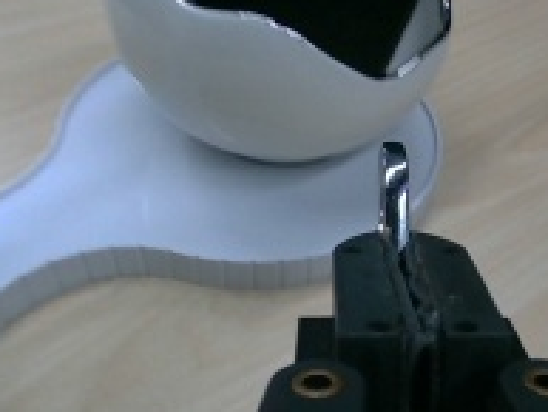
* **measured depth of pixel <305, 242>:** 9.0 inches.
* **closest to lens, pixel <333, 106> or pixel <137, 106>:** Pixel <333, 106>.
* **camera-to-pixel <211, 288> distance:** 9.1 inches.
* **range to pixel <154, 285>:** 9.1 inches.
* **camera range to pixel <66, 302>:** 8.8 inches.
* **pixel <285, 174> camera range:** 10.1 inches.
